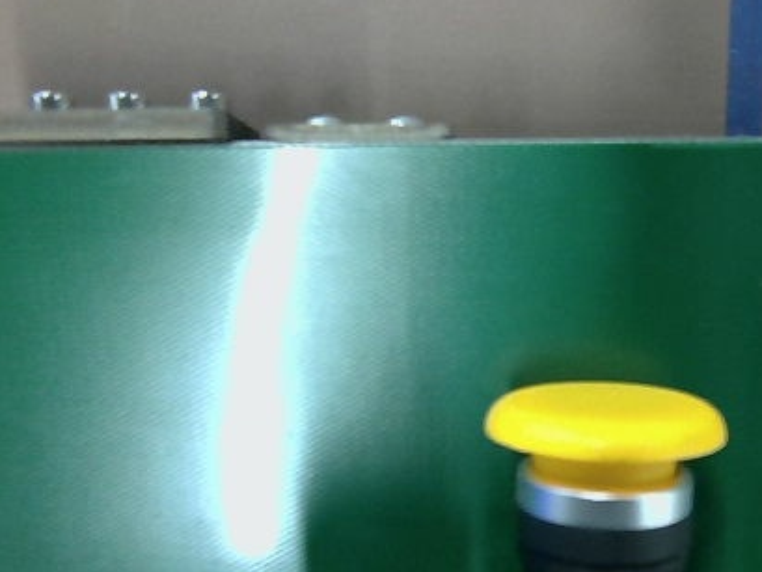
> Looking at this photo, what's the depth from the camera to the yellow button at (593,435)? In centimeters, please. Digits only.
14.3
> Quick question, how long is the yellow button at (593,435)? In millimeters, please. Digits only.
41
